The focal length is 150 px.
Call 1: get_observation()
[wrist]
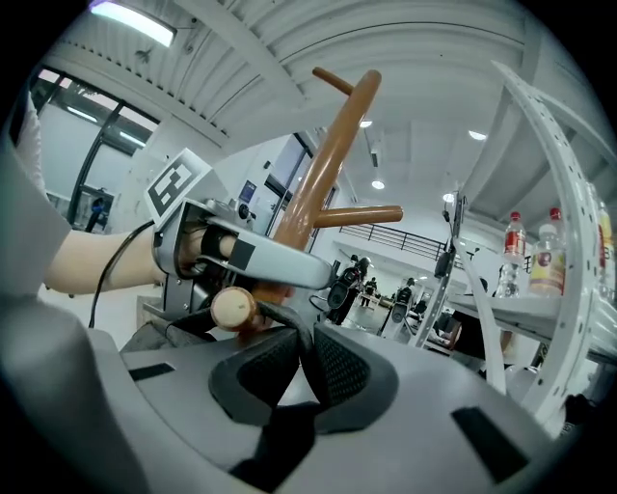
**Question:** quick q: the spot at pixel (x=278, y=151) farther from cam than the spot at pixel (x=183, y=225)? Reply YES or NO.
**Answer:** YES.

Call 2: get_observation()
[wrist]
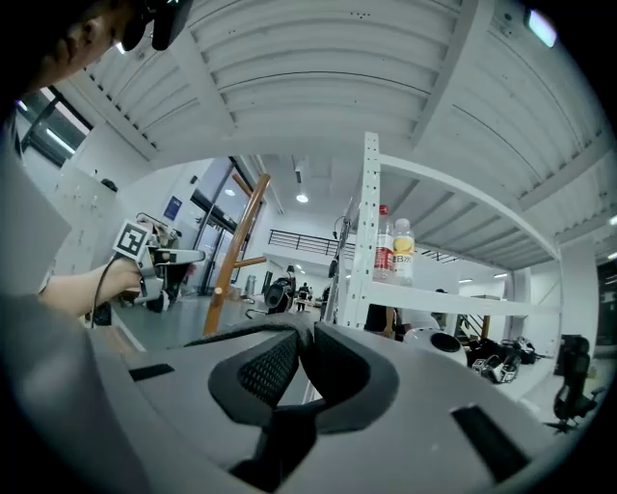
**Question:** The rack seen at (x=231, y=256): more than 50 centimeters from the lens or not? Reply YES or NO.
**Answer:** NO.

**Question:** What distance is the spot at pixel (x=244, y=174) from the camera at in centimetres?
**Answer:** About 467.9 centimeters.

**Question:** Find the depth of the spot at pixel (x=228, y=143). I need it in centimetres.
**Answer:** About 127.6 centimeters.

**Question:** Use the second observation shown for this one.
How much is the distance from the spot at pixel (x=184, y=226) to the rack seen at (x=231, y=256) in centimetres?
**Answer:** About 398.8 centimeters.

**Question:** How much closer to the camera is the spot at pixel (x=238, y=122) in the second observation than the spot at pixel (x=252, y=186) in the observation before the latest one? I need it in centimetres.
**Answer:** 179.8 centimeters.

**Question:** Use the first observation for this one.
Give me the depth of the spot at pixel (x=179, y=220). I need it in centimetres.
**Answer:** About 8.8 centimeters.

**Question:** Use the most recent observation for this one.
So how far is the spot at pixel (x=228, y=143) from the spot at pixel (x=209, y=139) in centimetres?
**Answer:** About 29.7 centimeters.

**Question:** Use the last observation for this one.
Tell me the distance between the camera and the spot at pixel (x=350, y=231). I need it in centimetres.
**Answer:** About 97.1 centimeters.

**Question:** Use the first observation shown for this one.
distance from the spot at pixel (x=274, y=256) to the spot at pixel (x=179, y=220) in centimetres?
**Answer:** About 7.9 centimeters.

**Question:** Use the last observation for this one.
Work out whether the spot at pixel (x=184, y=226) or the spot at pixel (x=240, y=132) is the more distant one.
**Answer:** The spot at pixel (x=184, y=226).

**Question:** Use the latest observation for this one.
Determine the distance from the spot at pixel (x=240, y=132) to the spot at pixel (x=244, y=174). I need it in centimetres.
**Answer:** About 410.0 centimeters.

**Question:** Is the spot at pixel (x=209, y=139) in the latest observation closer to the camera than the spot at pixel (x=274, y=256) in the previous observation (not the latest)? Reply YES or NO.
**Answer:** NO.

